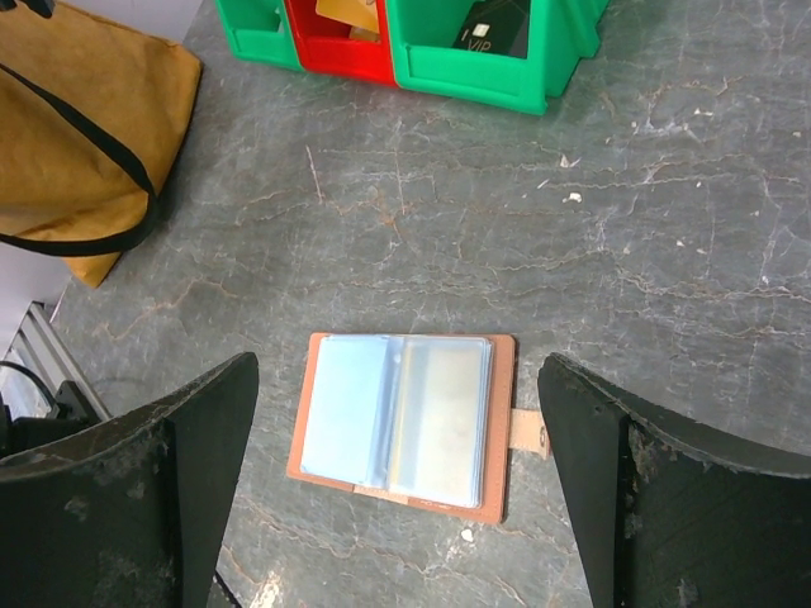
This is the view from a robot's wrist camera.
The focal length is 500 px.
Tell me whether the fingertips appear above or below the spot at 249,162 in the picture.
Below

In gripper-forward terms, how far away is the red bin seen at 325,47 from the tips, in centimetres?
32.8 centimetres

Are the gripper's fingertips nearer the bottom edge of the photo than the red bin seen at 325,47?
Yes

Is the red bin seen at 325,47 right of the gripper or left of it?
Left

